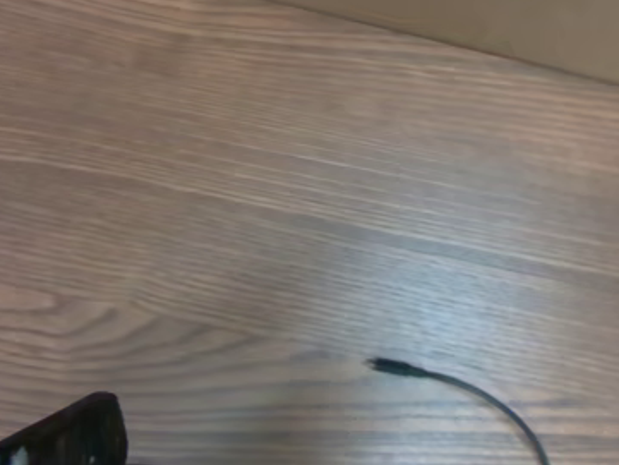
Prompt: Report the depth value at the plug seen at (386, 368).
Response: 38.8 centimetres.

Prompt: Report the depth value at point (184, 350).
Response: 39.5 centimetres.

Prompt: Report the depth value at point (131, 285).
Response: 40.6 centimetres.

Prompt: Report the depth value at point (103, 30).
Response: 44.8 centimetres.

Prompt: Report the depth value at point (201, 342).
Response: 39.6 centimetres.

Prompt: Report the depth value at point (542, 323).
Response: 39.0 centimetres.

